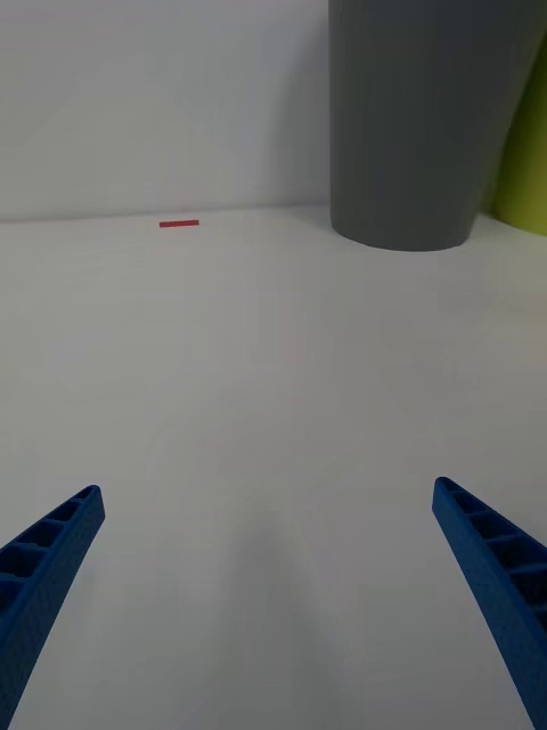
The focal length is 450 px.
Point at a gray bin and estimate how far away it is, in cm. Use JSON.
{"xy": [426, 120], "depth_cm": 38.7}
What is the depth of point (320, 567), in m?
0.19
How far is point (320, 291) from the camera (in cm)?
39.3
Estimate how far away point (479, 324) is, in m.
0.35
